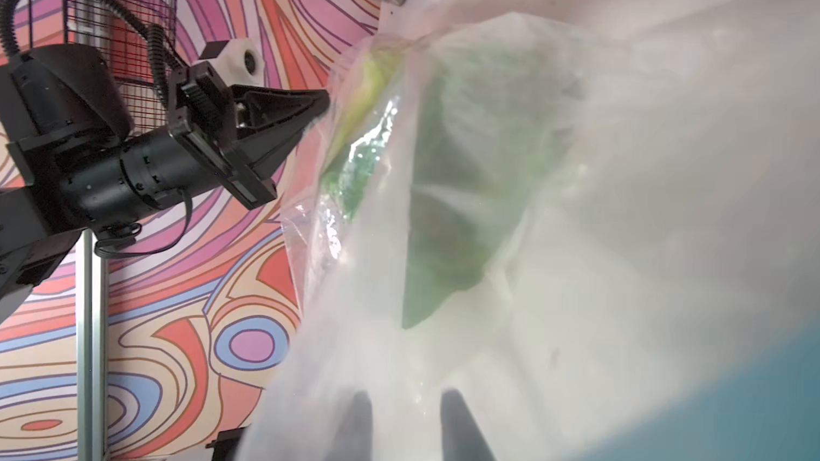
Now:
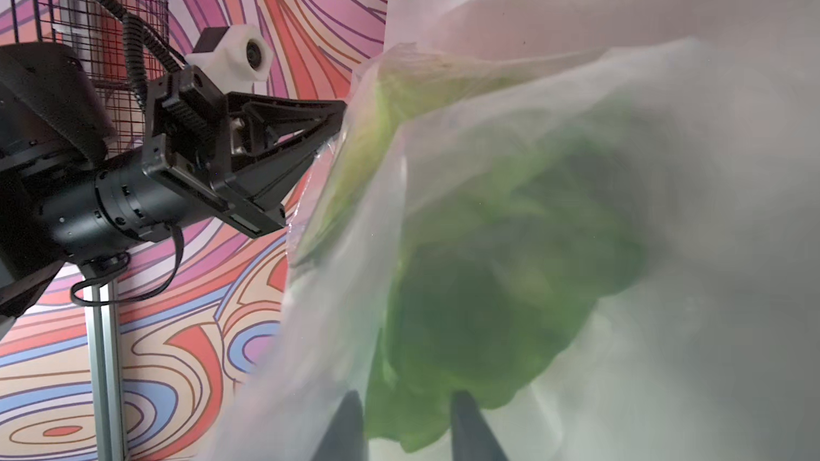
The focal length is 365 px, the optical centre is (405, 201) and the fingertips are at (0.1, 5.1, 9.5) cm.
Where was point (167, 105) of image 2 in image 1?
[185, 89]
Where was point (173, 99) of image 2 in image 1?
[190, 84]
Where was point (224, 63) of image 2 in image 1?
[226, 66]
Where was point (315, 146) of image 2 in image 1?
[303, 123]
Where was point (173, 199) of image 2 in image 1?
[187, 166]
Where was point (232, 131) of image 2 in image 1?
[236, 112]
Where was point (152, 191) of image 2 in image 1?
[169, 160]
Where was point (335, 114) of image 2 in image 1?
[319, 99]
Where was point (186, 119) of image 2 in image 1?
[199, 102]
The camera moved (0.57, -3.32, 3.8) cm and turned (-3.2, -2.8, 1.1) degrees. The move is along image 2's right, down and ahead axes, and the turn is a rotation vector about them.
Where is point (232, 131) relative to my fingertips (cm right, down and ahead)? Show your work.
Match in image 1: (236, 112)
Lens distortion: small
Corrected for the turn = (236, 112) rotated by (3.2, 2.8, -1.1) degrees = (253, 95)
Parallax in y = 95 - 131 = -36 px
Pixels from centre = 95 - 201 = -106 px
Depth = (focal length * move down - pixels from centre * move ahead) / parallax = (365 * (-3.32) - (-106) * 3.8) / (-36) = (-1211.8 - (-402.8)) / (-36) = -809 / (-36) = 22.5 cm
Right of the camera ≈ -10.6 cm
Down from the camera ≈ -4.0 cm
Offset = (right, down, depth) - fingertips = (-10.6, -4.0, 22.5) - (0.1, 5.1, 9.5) = (-10.7, -9.1, 13.0) cm
Is that point where the fingertips would close? no
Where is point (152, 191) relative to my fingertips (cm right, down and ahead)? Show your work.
Match in image 1: (169, 160)
Lens distortion: small
Corrected for the turn = (169, 160) rotated by (3.2, 2.8, -1.1) degrees = (191, 145)
Parallax in y = 145 - 191 = -46 px
Pixels from centre = 145 - 201 = -56 px
Depth = (focal length * move down - pixels from centre * move ahead) / parallax = (365 * (-3.32) - (-56) * 3.8) / (-46) = (-1211.8 - (-212.8)) / (-46) = -999 / (-46) = 21.7 cm
Right of the camera = (x - centre x) * depth / focal length = (152 - 405) * 21.7 / 365 = -15.0 cm
Down from the camera = (y - centre y) * depth / focal length = (191 - 201) * 21.7 / 365 = -0.6 cm
Offset = (right, down, depth) - fingertips = (-15.0, -0.6, 21.7) - (0.1, 5.1, 9.5) = (-15.1, -5.7, 12.2) cm
Is that point where the fingertips would close? no
